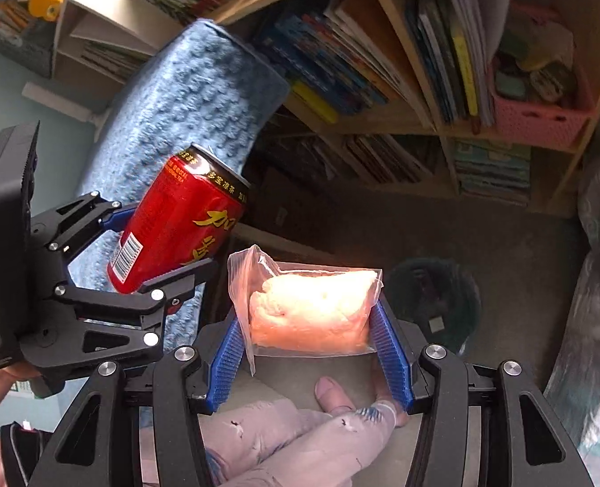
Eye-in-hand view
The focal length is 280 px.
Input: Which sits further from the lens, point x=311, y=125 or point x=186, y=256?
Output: Point x=311, y=125
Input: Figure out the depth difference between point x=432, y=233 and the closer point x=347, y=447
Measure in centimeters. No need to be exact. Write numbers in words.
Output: Forty-one centimetres
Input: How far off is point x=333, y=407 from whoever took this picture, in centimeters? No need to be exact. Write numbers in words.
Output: Seventy-eight centimetres
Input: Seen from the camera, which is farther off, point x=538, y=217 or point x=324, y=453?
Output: Point x=538, y=217
